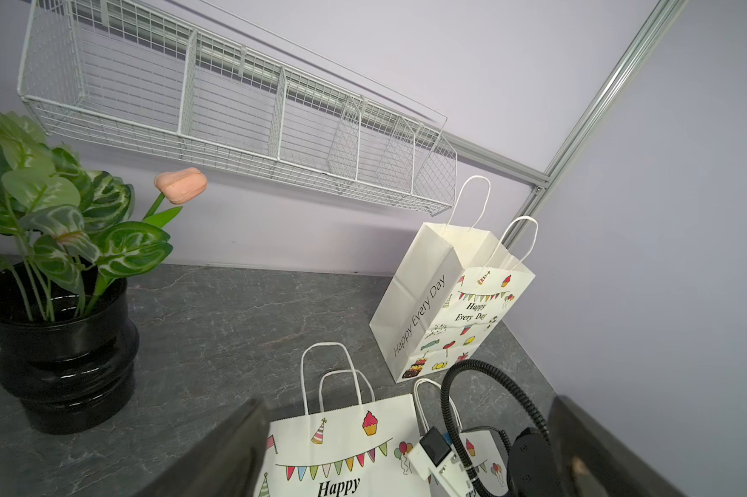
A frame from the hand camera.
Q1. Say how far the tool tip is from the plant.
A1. about 30.8 centimeters

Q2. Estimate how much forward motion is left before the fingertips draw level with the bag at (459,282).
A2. about 33.7 centimeters

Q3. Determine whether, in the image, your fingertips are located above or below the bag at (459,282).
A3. below

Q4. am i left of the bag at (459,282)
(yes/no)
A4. yes

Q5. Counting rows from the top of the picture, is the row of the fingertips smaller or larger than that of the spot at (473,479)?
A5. smaller

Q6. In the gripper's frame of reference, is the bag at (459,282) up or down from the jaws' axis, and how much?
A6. down by 16.7 centimeters

